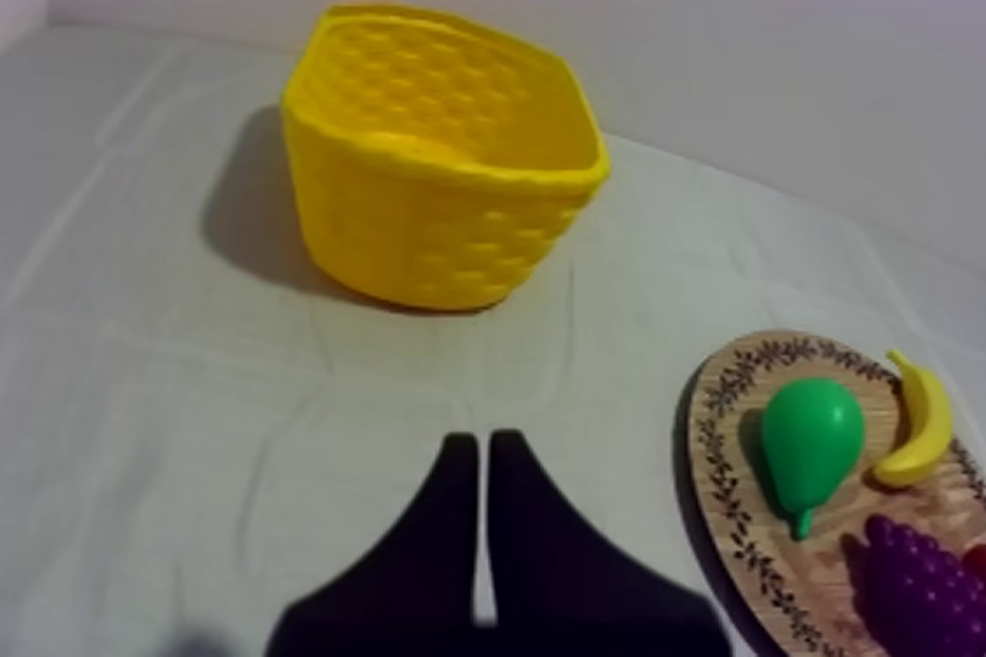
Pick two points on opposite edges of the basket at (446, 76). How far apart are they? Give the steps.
True span ≈ 17.2 cm
Opposite edges: (284, 109), (574, 215)
Apparent span = √((574 − 284)² + (215 − 109)²) = 309 px
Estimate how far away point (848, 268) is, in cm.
67.0
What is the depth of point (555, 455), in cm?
36.8
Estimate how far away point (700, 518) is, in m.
0.356
